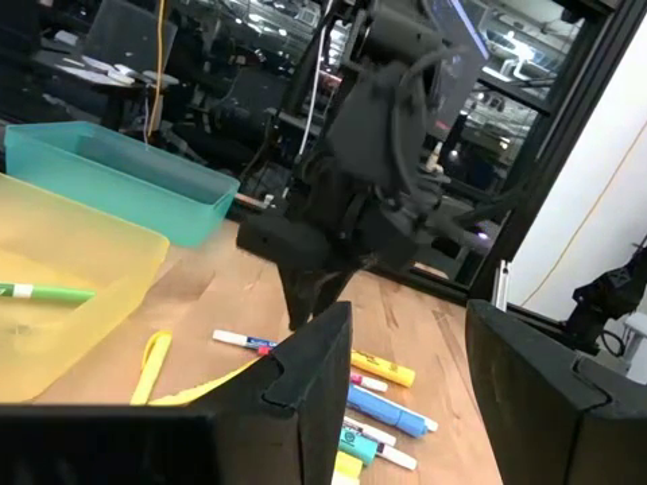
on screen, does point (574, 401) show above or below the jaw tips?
Below
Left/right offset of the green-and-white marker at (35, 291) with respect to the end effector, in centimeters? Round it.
Left: 29 centimeters
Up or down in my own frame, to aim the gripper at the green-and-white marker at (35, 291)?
Down
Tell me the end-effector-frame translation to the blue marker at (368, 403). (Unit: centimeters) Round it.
Left: 1 centimeter, then down: 22 centimeters, then forward: 23 centimeters
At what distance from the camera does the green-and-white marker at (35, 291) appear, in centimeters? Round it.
36 centimeters
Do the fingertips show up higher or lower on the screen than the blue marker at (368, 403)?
Higher
